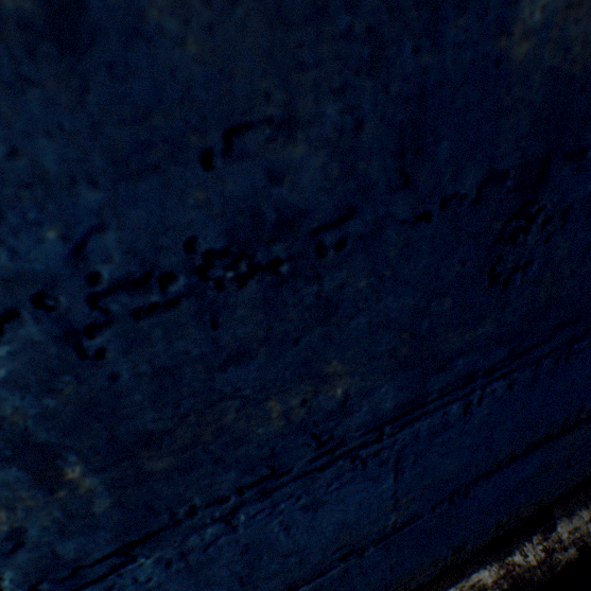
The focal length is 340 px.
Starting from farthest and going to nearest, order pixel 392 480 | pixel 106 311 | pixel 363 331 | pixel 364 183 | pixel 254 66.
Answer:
pixel 392 480
pixel 363 331
pixel 364 183
pixel 106 311
pixel 254 66

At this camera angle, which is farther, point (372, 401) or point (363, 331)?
point (372, 401)

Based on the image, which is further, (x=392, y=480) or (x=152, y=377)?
(x=392, y=480)

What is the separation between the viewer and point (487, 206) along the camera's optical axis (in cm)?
35

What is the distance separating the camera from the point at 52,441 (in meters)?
0.29

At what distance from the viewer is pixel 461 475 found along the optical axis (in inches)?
26.3

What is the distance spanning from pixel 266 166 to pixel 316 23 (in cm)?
9

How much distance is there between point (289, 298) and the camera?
311 millimetres

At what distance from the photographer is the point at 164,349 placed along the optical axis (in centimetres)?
29

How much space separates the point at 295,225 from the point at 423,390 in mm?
323

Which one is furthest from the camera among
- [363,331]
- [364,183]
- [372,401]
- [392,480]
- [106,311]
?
[392,480]

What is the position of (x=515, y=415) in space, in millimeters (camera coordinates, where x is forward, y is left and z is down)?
(629, -392, 214)

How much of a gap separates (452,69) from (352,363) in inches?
11.3

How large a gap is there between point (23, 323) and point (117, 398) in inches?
3.9

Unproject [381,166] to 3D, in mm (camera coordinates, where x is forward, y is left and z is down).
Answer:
(282, -71, -108)

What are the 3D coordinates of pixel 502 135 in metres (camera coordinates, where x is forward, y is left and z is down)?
(0.32, -0.19, -0.15)

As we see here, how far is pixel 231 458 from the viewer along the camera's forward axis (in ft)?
1.27

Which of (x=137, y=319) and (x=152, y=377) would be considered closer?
(x=137, y=319)

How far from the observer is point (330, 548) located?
60 cm

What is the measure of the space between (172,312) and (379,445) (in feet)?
1.22

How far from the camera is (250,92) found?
0.22 m

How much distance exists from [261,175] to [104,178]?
10cm

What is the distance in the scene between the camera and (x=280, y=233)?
276 millimetres
